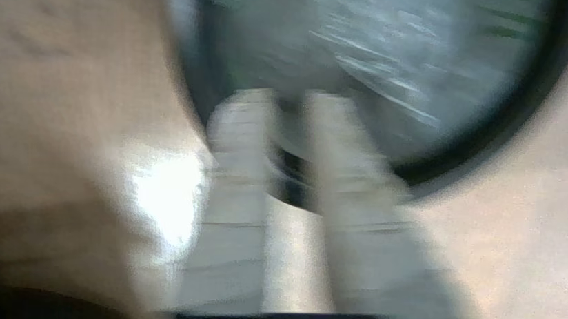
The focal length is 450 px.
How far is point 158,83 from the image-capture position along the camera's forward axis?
0.501 m

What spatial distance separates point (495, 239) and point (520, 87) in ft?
2.099

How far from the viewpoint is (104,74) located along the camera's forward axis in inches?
18.83

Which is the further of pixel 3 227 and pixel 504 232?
pixel 504 232

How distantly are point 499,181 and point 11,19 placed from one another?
28.44 inches

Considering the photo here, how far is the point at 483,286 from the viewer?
0.852m

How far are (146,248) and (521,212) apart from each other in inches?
24.45

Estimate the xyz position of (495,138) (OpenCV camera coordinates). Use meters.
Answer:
(0.109, -0.012, 0.238)

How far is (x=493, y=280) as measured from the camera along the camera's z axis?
0.850 metres

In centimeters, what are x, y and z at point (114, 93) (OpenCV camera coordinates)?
(-19.5, -7.6, 49.1)

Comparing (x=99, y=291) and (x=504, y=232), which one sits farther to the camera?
(x=504, y=232)

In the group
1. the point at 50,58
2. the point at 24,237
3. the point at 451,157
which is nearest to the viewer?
the point at 451,157

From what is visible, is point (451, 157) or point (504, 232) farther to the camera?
point (504, 232)

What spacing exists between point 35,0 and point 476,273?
2.646 ft

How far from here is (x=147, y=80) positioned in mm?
496

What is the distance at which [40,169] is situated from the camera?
0.506m

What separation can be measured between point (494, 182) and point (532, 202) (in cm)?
10.5

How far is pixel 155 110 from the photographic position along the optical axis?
1.691 ft

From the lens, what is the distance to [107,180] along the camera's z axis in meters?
0.539

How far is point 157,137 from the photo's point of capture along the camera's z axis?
1.745ft

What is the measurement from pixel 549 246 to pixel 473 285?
16.6 cm

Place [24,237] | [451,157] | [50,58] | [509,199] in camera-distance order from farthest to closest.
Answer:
[509,199] > [24,237] > [50,58] > [451,157]

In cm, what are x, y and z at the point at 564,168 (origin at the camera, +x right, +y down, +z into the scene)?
(46.8, 1.3, 77.4)
